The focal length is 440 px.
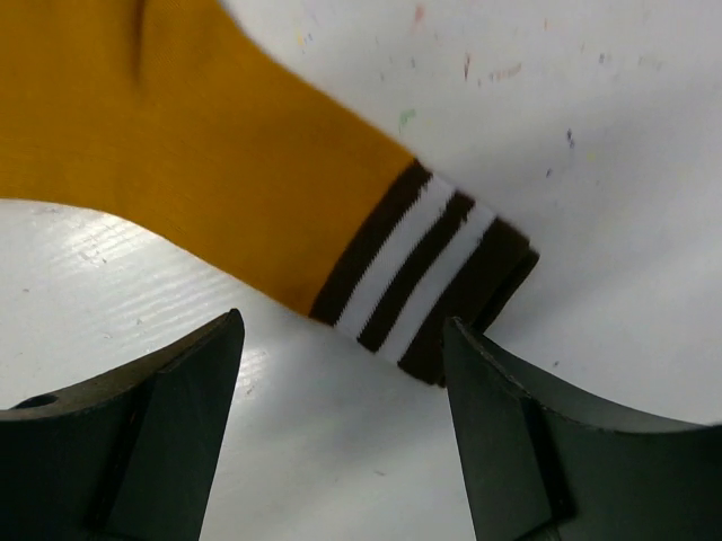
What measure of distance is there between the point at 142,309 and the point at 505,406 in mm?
155

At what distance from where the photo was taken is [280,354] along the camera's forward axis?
0.627 ft

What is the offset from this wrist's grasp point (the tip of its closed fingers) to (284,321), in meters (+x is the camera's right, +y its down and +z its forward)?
(-0.026, 0.003, 0.040)

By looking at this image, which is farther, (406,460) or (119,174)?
(406,460)

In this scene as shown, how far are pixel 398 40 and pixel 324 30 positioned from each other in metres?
0.029

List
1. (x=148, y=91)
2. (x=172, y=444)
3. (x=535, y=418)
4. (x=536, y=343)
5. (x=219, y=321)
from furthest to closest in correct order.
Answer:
(x=536, y=343)
(x=148, y=91)
(x=219, y=321)
(x=172, y=444)
(x=535, y=418)

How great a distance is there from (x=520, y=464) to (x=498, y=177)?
13.4 cm

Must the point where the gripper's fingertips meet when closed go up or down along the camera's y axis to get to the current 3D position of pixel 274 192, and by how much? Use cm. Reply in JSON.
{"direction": "up", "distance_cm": 5.1}

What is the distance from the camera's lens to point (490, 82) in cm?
17.8

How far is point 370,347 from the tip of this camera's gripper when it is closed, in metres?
0.047

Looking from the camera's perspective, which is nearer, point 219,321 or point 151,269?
point 219,321

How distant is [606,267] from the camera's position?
194mm

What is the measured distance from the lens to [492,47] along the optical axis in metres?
0.176

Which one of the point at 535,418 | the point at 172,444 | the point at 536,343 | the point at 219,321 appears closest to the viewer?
the point at 535,418

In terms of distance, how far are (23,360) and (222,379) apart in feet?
0.381

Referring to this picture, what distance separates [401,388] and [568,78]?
14.9 cm

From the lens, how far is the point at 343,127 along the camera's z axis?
6.95 inches

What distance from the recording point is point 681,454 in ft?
0.141

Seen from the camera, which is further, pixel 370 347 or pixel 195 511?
pixel 370 347

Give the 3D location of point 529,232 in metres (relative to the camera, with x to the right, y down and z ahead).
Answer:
(0.073, -0.018, 0.190)

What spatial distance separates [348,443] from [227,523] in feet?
0.224

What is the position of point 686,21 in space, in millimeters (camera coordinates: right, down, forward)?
(134, -103, 179)

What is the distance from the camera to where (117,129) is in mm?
171

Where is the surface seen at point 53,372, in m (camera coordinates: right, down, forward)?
(-0.130, 0.042, 0.186)

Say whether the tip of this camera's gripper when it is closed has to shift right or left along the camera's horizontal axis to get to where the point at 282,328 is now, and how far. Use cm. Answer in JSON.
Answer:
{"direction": "left", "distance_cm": 2.7}

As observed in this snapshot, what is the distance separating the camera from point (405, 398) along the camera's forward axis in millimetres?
198

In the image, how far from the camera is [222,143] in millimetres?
175
